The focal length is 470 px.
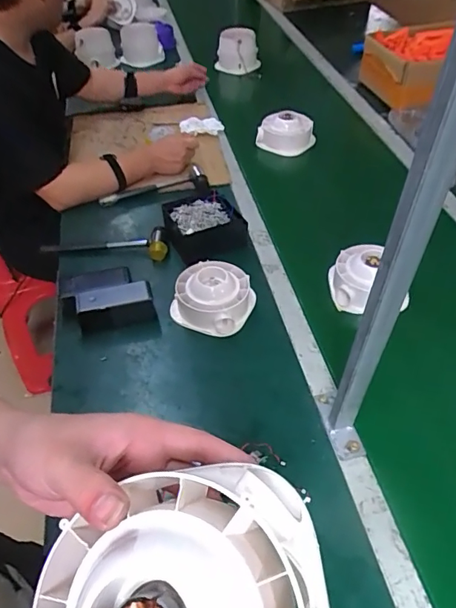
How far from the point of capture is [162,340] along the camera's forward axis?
0.805 meters

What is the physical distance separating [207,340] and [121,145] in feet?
2.246

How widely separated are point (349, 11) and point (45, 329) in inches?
68.24

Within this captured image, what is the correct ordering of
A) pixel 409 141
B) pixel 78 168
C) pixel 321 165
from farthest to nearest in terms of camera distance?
pixel 321 165 > pixel 409 141 > pixel 78 168

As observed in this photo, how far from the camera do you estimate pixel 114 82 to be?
139.9cm

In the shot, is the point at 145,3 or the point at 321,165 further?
the point at 145,3

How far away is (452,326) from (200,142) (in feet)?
2.410

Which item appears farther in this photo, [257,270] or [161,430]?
[257,270]

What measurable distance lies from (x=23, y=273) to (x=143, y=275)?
59.4 cm

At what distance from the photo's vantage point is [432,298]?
2.882 feet

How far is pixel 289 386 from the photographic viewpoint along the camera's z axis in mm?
730

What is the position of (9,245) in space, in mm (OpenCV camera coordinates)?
(-568, -150, 1220)

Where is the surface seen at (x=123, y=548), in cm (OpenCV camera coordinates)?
(-4.8, 11.3, 20.6)

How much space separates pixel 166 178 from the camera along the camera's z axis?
1.101 m

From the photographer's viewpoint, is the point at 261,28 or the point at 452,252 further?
the point at 261,28

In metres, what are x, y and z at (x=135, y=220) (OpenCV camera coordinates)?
(-0.205, -0.183, 1.043)

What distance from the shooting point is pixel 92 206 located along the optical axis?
1.057 m

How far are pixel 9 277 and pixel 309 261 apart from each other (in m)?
0.992

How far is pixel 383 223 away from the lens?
5.025ft

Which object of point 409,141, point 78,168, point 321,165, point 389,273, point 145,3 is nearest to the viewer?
point 389,273

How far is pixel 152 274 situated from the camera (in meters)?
0.887

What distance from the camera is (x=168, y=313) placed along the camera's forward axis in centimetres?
82.0

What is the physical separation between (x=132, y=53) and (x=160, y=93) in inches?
14.90
